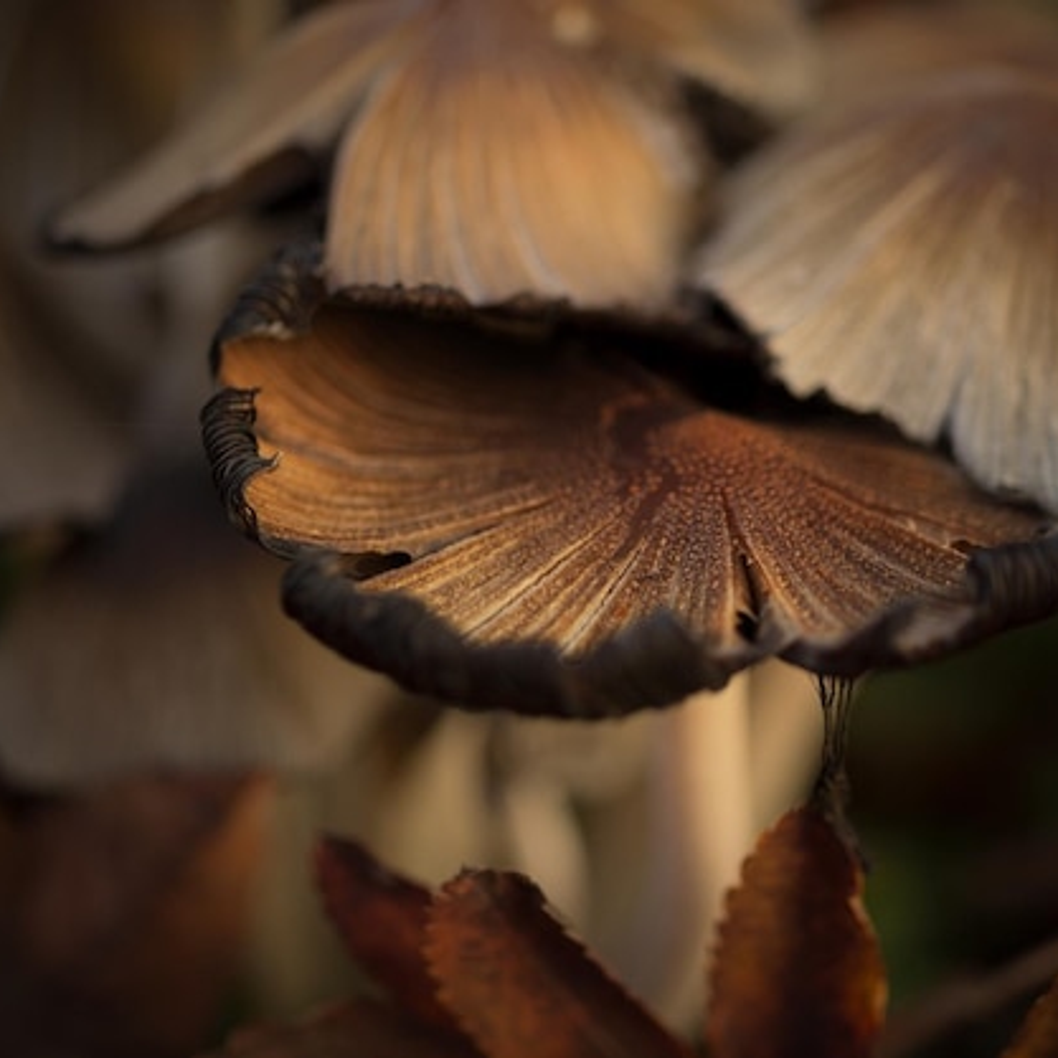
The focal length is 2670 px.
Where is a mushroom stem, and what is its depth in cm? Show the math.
Pixel: (688, 846)
Edges: (660, 1013), (734, 678)
Apparent span = sqrt((734 - 660)^2 + (1013 - 678)^2) = 343 px
True span: about 1.8 cm
Distance = focal length * true span / apparent span = 2670 * 1.8 / 343 = 14.0 cm
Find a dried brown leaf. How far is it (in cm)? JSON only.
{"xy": [381, 924], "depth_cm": 11.3}
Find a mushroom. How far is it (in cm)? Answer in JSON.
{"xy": [592, 513], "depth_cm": 10.8}
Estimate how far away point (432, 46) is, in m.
0.123
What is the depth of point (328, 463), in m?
0.111
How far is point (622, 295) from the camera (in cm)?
11.9
